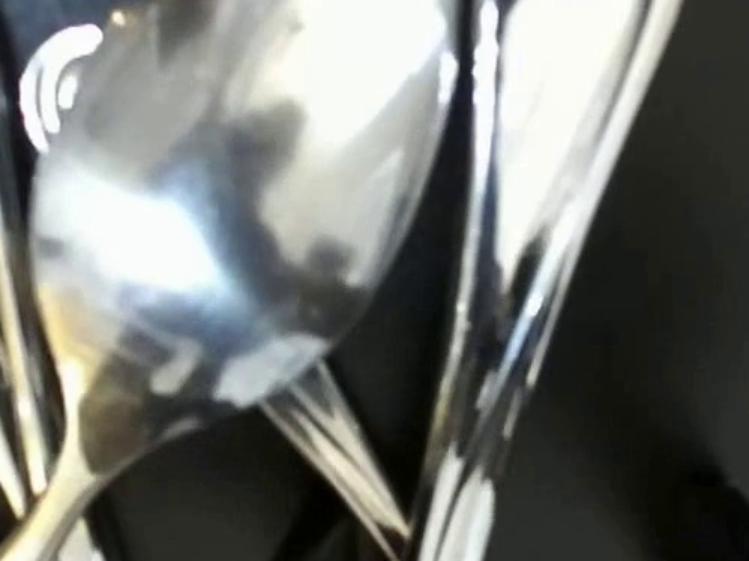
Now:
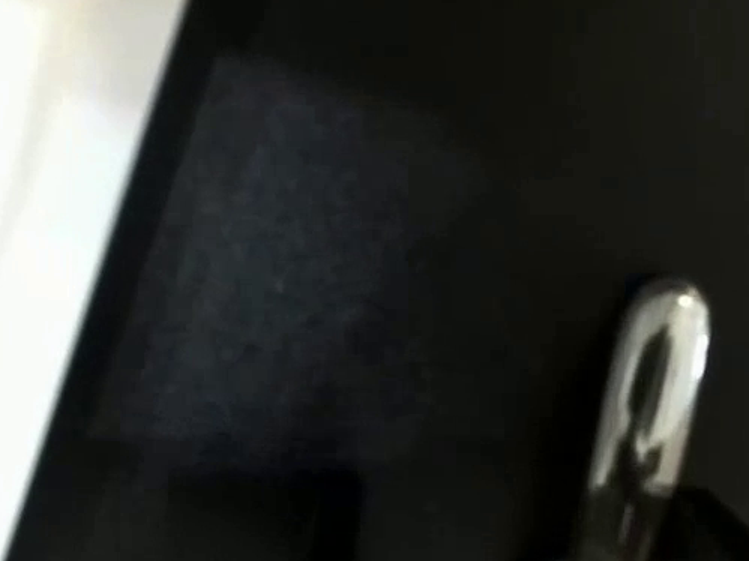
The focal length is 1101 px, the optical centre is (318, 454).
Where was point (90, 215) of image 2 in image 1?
out of view
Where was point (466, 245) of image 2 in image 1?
out of view
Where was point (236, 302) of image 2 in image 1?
out of view
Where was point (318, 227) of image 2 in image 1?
out of view
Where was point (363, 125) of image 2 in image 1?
out of view
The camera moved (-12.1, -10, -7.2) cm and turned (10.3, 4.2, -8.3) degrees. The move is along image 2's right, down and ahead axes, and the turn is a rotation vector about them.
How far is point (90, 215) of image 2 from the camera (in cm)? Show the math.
Match in image 1: out of view, so can't triangulate
Depth ≈ 14.3 cm
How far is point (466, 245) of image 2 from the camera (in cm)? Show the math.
Match in image 1: out of view, so can't triangulate
Depth ≈ 15.6 cm
